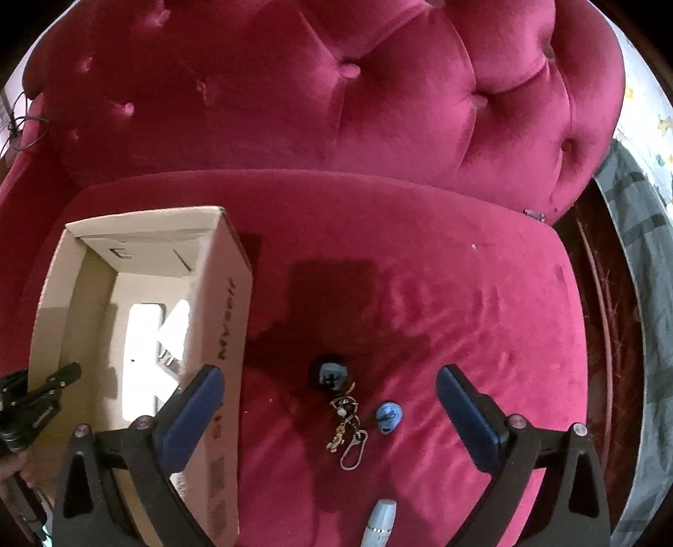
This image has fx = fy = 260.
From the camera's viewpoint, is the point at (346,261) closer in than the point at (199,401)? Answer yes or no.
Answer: no
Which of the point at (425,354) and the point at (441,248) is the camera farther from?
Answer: point at (441,248)
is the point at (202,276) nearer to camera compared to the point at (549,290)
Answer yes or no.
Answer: yes
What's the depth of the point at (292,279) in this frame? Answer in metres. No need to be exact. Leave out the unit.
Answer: 0.27
